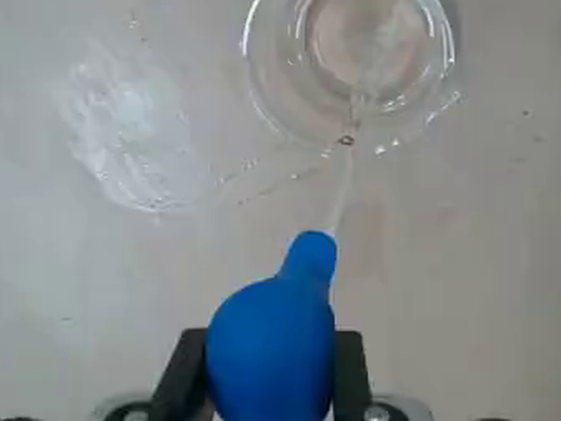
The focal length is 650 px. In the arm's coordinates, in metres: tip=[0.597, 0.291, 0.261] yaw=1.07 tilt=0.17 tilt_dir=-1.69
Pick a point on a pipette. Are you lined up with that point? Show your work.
Pipette: at (272, 361)
Where the gripper would land: (274, 359)
Gap right in the picture ≈ 0.004 m
Gap up in the picture ≈ 0.011 m
Picture right, in the arm's axes = (cos(yaw), sin(yaw)) = (cos(1.07), sin(1.07)) = (0.480, 0.877)
Picture up, in the arm's axes = (-sin(yaw), cos(yaw)) = (-0.877, 0.480)
Move = gap right · picture right + gap up · picture up = 0.004 · (0.480, 0.877) + 0.011 · (-0.877, 0.480) = (-0.008, 0.009) m
Target = tip + move = (0.597, 0.291) + (-0.008, 0.009) = (0.589, 0.300) m
Distance to move = √((-0.008)² + 0.009²) = 0.012 m
Lined up (within 0.02 m)? 0.012 < 0.02, so yes
